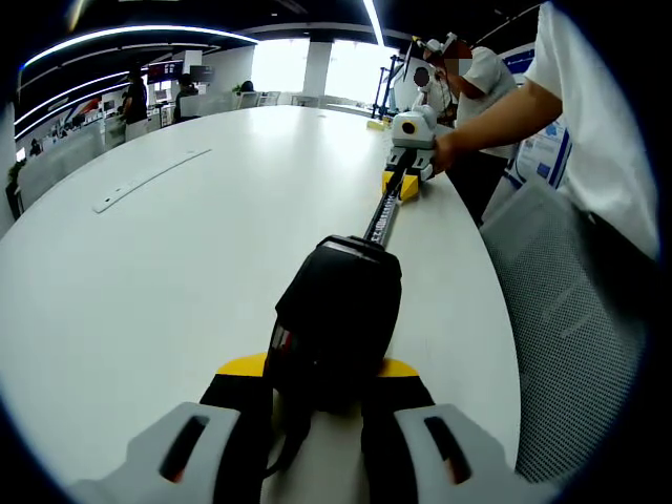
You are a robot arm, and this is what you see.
Is the surface at (203, 336) nearer than 6 centimetres to the camera or not? Return JSON. -> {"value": false}
Can you estimate how far the surface at (203, 336) is from the surface at (486, 371)? [centimetres] Return JSON. -> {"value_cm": 22.4}
Estimate the camera's range to the surface at (225, 204). [centimetres] Return JSON. -> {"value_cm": 24.9}
Is the surface at (353, 68) located more distant from the camera compared to the surface at (232, 186)? Return JSON. -> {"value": true}
Compare the depth of the surface at (486, 371) and the surface at (239, 156). Which is farther? Return JSON. -> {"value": "surface at (239, 156)"}
the depth at the surface at (482, 331)? [centimetres] Return JSON. -> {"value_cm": 16.5}
How far off is the surface at (239, 156) from the surface at (225, 204)? [centimetres] Return JSON. -> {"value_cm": 19.8}
